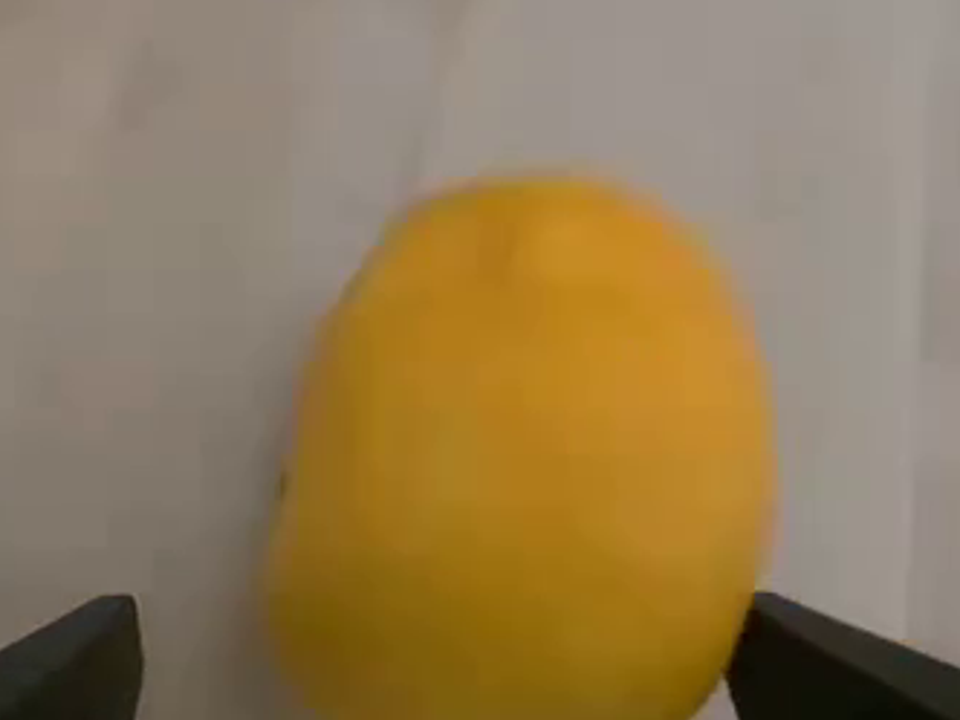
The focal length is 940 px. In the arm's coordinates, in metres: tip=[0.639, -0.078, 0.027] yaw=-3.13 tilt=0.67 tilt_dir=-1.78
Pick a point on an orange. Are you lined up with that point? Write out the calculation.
Orange: at (527, 481)
Going straight down, the gripper lands at: (439, 630)
Gap right in the image ≈ 0.000 m
Gap up in the image ≈ 0.010 m
Image right, in the arm's axes = (cos(yaw), sin(yaw)) = (cos(-3.13), sin(-3.13)) = (-1.000, -0.012)
Image up, in the arm's axes = (-sin(yaw), cos(yaw)) = (0.012, -1.000)
Move = gap right * image right + gap up * image up = 0.000 * (-1.000, -0.012) + 0.010 * (0.012, -1.000) = (0.000, -0.010) m
Target = tip + move = (0.639, -0.078) + (0.000, -0.010) = (0.639, -0.088) m
Length of the move = sqrt(0.000^2 + (-0.010)^2) = 0.010 m
Lined up (within 0.02 m)? 0.010 < 0.02, so yes
